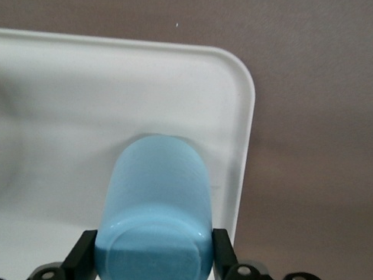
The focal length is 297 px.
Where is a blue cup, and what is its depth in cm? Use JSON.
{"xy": [154, 232], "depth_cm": 13.1}
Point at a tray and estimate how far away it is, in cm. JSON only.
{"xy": [233, 108], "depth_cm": 21.4}
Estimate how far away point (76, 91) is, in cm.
20.8
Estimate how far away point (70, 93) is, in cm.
20.8
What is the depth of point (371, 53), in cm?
21.0
